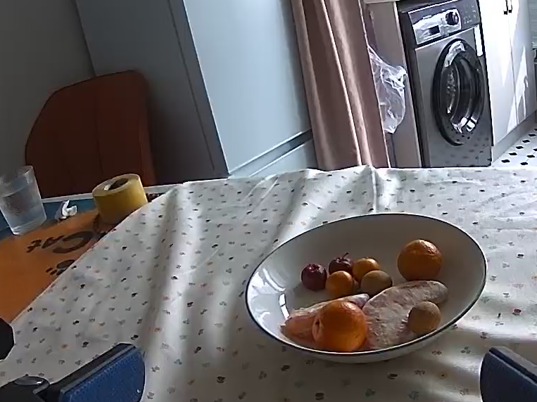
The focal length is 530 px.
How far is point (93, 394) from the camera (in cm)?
10.0
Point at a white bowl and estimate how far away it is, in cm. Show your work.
Location: (273, 294)
Opposite edges: (249, 312), (485, 265)
Apparent span = sqrt((485 - 249)^2 + (312 - 265)^2) = 241 px
Actual span: about 19.9 cm
Depth = focal length * actual span / apparent span = 530 * 19.9 / 241 = 43.8 cm
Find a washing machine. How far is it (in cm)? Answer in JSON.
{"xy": [441, 36], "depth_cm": 187.4}
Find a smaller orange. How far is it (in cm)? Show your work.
Location: (418, 262)
Opposite edges: (397, 260), (441, 260)
Apparent span = 441 - 397 = 44 px
Actual span: about 4.0 cm
Depth = focal length * actual span / apparent span = 530 * 4.0 / 44 = 48.2 cm
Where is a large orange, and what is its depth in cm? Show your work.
Location: (339, 322)
Opposite edges: (312, 326), (366, 326)
Apparent span = 366 - 312 = 54 px
Actual span: about 4.0 cm
Depth = focal length * actual span / apparent span = 530 * 4.0 / 54 = 39.3 cm
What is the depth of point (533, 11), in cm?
262.6
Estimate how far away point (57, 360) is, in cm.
46.7
